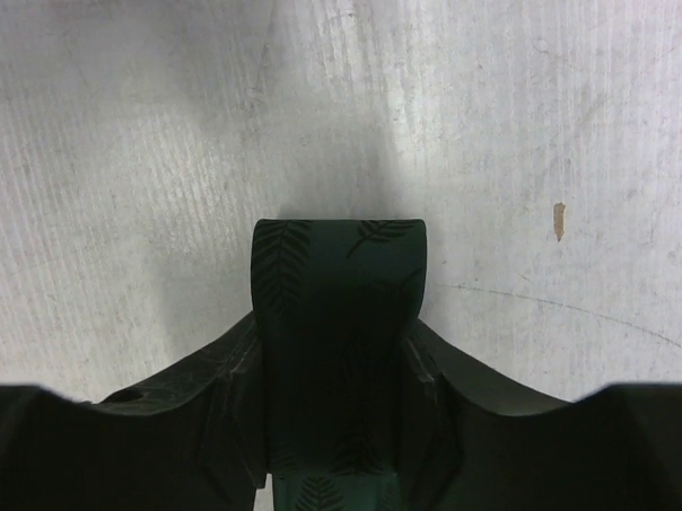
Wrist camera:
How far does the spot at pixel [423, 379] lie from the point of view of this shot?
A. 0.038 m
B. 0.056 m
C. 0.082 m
C
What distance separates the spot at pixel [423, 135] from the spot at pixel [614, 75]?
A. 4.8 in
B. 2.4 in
B
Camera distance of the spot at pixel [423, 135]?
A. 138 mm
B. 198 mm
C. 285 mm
A
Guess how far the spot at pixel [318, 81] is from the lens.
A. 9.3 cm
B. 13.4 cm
B
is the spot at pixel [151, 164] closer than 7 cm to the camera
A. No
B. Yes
A
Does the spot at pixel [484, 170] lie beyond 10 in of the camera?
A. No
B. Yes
A
